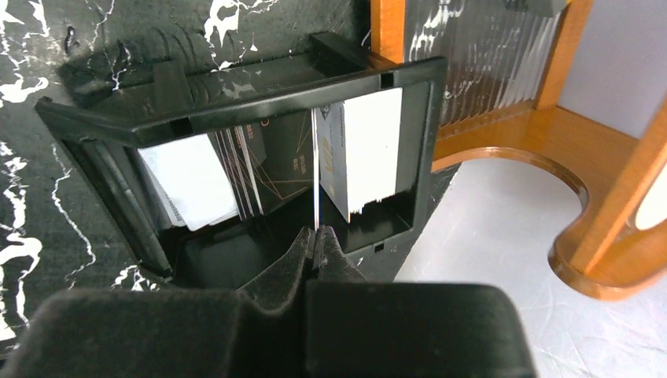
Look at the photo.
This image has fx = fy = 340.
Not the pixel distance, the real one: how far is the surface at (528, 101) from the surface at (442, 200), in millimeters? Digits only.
123
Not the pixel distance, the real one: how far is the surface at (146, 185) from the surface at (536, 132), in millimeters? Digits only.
289
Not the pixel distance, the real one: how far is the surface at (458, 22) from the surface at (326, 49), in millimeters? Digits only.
110
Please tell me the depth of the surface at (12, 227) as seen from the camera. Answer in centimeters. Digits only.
19.6
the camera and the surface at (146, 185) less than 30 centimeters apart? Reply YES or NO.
YES
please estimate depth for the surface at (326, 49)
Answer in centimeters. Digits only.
19.1
